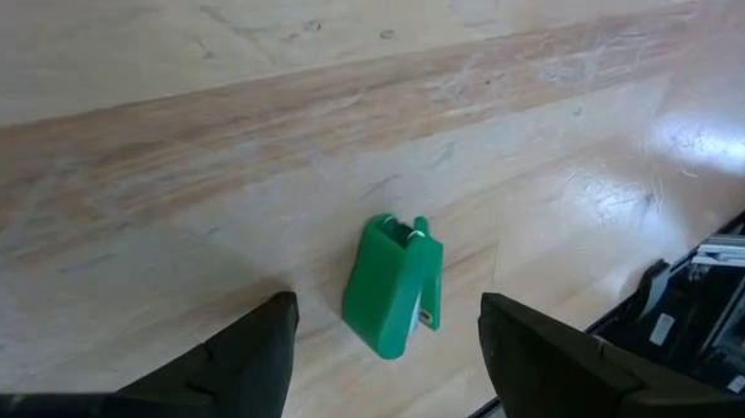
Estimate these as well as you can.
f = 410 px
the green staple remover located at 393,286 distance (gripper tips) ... 7 millimeters.
